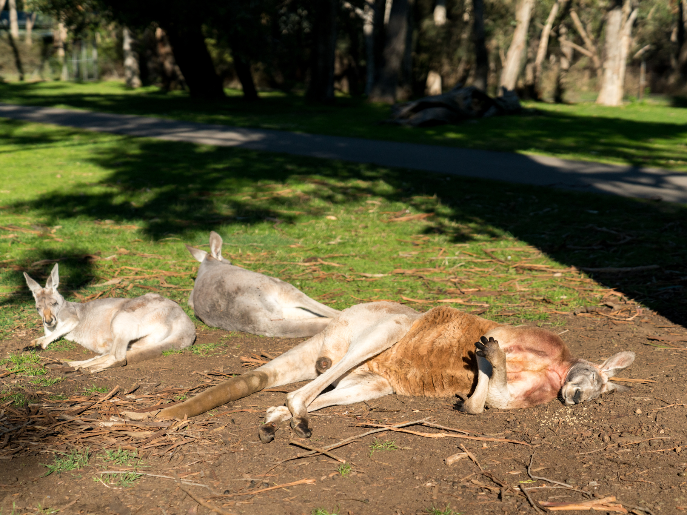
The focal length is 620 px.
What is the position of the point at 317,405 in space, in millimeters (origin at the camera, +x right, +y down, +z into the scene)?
(-152, 858, 3606)

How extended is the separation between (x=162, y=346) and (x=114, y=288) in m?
1.55

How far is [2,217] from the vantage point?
313 inches

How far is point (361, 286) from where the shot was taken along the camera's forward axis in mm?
5822

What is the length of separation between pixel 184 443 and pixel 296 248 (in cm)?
398

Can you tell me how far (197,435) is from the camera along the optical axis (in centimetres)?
332

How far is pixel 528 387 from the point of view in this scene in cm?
346

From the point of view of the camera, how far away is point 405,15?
2372 cm

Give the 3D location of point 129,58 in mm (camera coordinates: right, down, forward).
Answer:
(-11418, -10627, 33297)

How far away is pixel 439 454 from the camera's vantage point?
3.13 metres

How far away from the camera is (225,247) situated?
7012 mm

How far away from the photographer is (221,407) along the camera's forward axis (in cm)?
366

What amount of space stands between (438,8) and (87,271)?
106 ft

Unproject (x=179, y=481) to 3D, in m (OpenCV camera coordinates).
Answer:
(-0.76, 1.05, 2.91)

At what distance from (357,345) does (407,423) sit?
0.57 meters

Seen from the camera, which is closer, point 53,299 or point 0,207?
point 53,299

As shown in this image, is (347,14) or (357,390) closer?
(357,390)

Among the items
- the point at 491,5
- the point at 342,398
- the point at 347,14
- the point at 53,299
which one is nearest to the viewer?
the point at 342,398

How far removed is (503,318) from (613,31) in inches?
1009

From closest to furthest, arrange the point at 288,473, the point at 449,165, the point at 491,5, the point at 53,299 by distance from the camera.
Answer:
1. the point at 288,473
2. the point at 53,299
3. the point at 449,165
4. the point at 491,5

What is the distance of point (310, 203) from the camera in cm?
903

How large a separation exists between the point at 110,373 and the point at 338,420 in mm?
1613

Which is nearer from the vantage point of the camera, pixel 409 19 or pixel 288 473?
pixel 288 473
